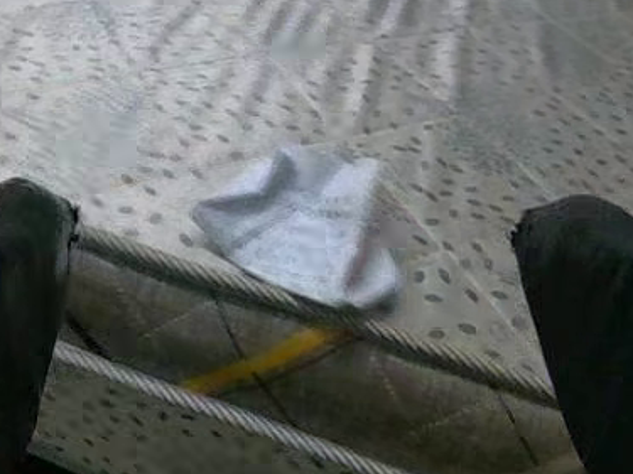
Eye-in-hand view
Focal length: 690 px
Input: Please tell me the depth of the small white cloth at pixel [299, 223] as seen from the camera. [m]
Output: 0.360 meters.
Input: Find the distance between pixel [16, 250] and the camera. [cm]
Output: 7.3 centimeters.
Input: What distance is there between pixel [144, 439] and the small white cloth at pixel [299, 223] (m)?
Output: 0.166 meters.
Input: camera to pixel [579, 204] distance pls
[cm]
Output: 9.5 centimeters.
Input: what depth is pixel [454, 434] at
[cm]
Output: 35.2 centimeters.
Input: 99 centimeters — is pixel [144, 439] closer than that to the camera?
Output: Yes.
